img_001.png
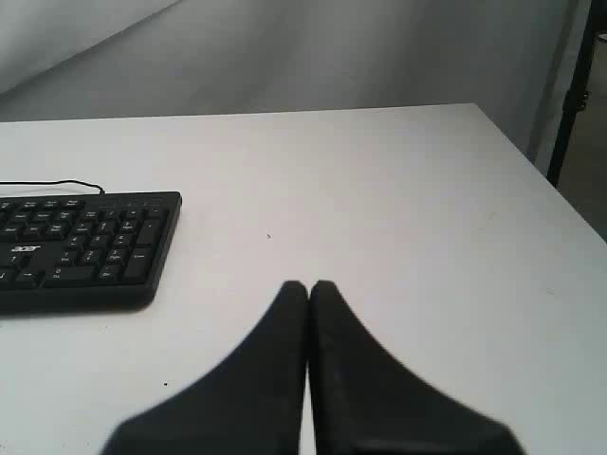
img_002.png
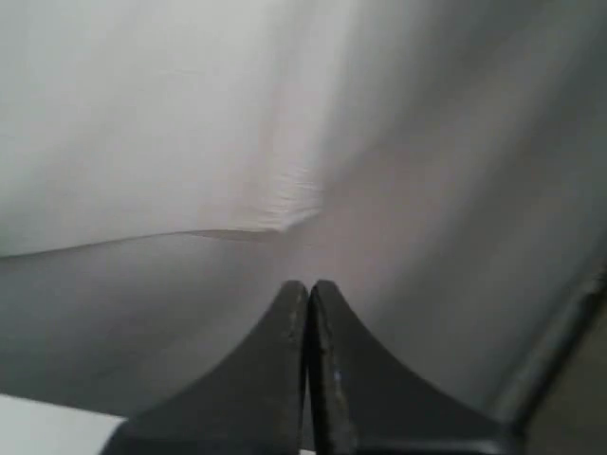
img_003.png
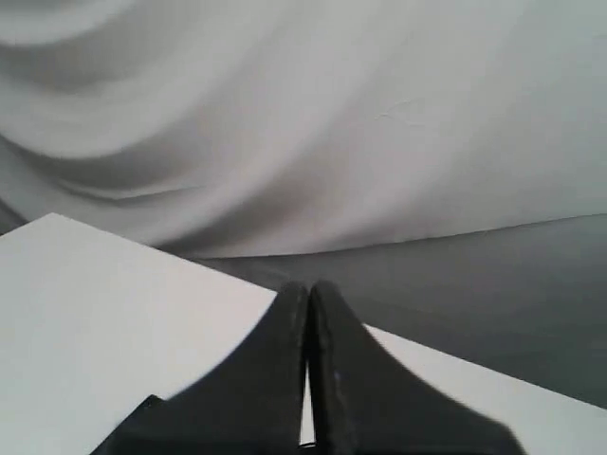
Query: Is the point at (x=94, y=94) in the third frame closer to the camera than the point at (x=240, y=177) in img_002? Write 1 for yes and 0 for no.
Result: 0
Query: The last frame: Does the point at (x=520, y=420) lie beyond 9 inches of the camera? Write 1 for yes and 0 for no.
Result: 1
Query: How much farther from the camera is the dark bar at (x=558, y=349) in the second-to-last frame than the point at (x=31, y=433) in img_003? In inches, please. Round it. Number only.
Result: 13
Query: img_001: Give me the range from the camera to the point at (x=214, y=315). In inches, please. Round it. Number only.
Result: 14
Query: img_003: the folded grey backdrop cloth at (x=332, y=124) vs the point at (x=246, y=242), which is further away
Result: point at (x=246, y=242)
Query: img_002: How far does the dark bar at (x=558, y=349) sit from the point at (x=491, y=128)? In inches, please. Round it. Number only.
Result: 18
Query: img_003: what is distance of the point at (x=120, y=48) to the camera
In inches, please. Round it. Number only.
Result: 35
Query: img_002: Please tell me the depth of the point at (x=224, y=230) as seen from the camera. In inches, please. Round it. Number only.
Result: 29
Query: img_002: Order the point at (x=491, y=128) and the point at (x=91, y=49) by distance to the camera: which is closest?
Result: point at (x=91, y=49)
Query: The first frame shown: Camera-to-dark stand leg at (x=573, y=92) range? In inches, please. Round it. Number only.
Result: 37
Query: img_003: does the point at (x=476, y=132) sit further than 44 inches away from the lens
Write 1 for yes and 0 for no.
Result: 0
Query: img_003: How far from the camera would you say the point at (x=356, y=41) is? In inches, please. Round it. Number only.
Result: 27
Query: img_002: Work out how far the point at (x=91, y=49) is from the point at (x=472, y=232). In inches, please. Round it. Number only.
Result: 25
